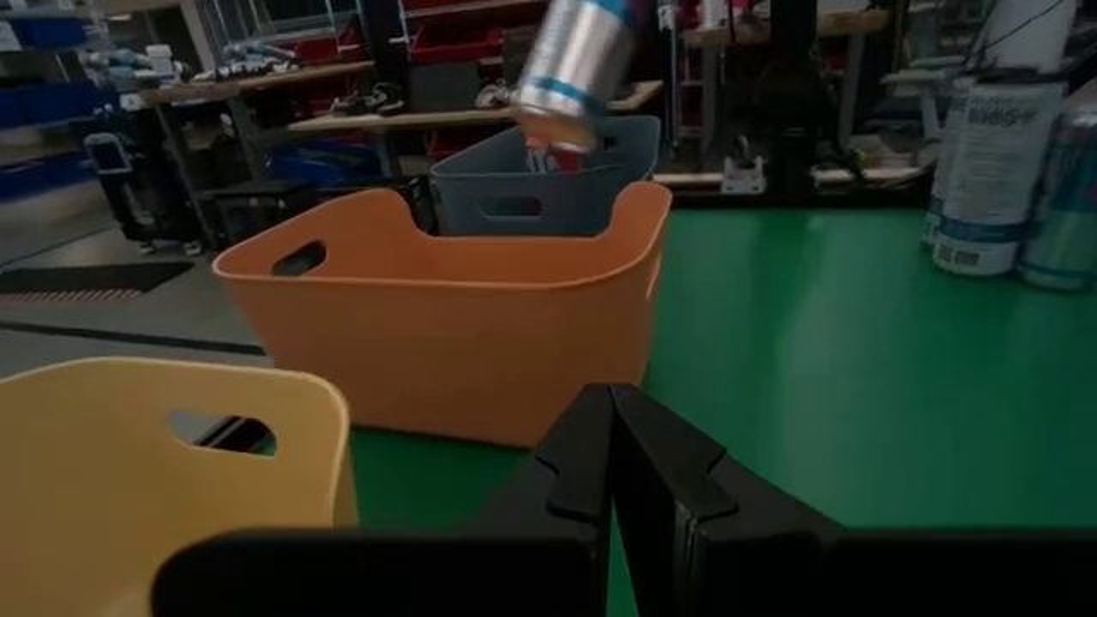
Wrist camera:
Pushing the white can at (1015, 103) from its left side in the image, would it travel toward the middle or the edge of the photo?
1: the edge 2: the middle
1
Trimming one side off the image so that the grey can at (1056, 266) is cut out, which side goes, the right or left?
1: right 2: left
1
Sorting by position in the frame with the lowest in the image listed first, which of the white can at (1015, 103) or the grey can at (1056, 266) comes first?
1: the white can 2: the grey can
2
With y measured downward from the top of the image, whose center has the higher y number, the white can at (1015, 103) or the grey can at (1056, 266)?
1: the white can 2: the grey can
2
